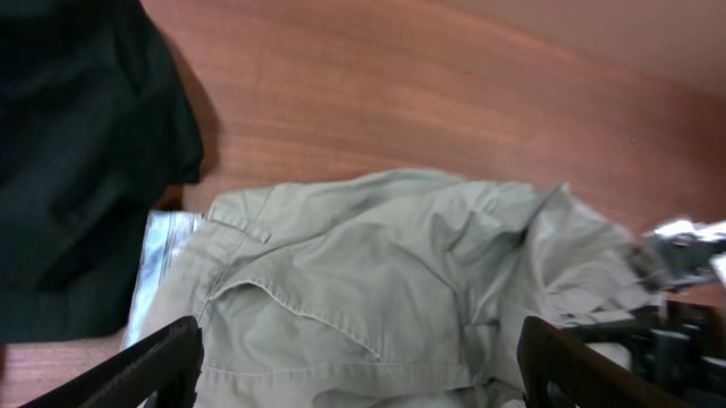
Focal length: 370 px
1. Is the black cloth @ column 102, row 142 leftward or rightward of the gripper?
left
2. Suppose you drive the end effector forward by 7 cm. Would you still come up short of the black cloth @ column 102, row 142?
yes
